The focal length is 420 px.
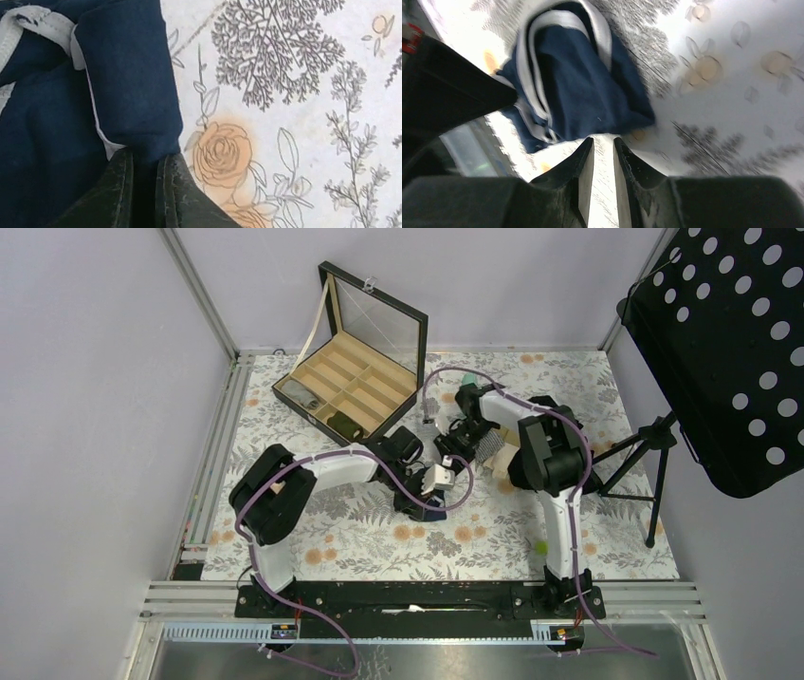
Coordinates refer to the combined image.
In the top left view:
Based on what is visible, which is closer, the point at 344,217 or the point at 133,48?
the point at 133,48

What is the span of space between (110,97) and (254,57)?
68 millimetres

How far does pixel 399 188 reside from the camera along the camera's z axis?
0.692ft

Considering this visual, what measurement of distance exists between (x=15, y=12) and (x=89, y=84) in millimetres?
32

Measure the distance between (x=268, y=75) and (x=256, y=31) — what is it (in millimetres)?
19

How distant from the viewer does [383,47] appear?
193mm

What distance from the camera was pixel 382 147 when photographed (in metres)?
0.203

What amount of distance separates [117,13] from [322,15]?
0.094 m

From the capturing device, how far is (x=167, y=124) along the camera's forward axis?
137mm

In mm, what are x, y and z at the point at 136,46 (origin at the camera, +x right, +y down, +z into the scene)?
(-20, -21, 128)

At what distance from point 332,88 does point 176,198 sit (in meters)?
0.114

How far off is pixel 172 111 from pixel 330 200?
98mm

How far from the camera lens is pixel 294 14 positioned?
6.87 inches

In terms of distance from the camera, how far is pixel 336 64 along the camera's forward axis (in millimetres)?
186

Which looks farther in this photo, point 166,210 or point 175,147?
point 175,147

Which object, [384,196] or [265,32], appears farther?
[384,196]

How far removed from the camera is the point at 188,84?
163 millimetres

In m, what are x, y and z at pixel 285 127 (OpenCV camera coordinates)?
(0.035, 0.006, 0.182)

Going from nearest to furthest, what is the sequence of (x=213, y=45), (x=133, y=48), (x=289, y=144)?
(x=133, y=48)
(x=213, y=45)
(x=289, y=144)

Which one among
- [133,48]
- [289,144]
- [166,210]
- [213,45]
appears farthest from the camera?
[289,144]

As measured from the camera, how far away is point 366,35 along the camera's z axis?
18.9 cm

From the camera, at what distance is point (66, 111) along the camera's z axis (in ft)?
0.443

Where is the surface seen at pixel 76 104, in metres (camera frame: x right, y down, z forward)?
(-0.041, -0.003, 0.136)
